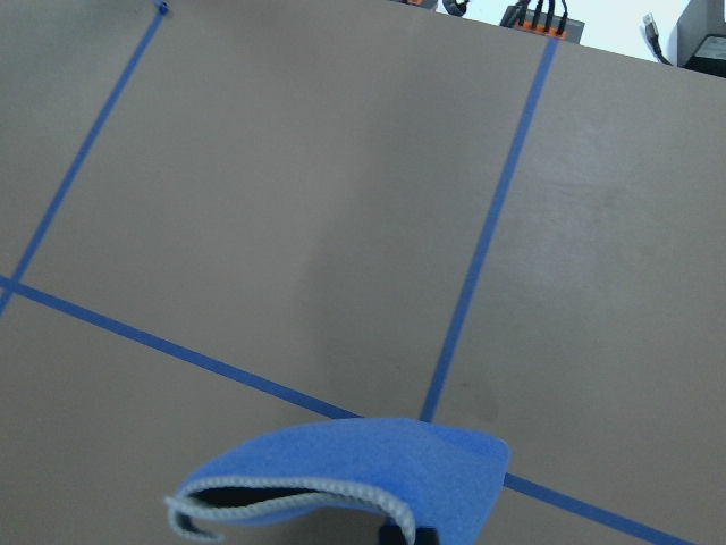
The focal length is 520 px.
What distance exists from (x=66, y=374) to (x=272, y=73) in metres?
0.341

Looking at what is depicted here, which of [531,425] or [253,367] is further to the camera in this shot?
[253,367]

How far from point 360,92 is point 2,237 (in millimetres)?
370

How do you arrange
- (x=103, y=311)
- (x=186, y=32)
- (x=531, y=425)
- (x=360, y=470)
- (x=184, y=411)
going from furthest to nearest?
(x=186, y=32) > (x=103, y=311) > (x=184, y=411) > (x=531, y=425) > (x=360, y=470)

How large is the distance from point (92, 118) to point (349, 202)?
284 millimetres

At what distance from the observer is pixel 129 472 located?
423 mm

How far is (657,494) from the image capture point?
0.383 metres

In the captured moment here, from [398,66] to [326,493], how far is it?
436 mm

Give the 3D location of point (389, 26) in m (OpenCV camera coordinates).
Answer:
(0.026, -0.247, 0.531)

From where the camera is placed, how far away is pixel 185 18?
1.836ft

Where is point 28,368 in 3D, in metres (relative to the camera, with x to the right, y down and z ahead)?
(-0.294, 0.085, 0.458)

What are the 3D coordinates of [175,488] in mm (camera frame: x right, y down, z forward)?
(-150, 173, 417)

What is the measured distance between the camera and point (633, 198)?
1.485ft

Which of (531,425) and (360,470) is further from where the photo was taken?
(531,425)

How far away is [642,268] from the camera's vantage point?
0.434m

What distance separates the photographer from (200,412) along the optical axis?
433mm

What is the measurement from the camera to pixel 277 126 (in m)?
0.508

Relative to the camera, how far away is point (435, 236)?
459 mm

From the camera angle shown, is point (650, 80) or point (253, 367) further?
point (650, 80)

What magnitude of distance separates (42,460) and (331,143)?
37.0 centimetres

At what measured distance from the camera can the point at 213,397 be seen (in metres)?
0.435

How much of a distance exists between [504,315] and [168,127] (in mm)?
368

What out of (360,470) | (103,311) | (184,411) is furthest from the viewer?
(103,311)
